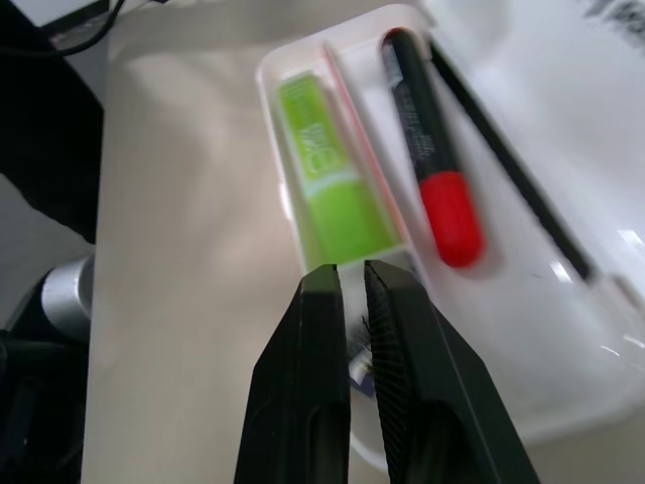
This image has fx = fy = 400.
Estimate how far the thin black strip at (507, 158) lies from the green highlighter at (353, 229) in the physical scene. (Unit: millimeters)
62
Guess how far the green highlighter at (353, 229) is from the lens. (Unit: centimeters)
13.5
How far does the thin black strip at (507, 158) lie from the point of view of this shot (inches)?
5.6
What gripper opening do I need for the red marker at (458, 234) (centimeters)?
1.4
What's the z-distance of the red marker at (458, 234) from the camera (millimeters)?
125
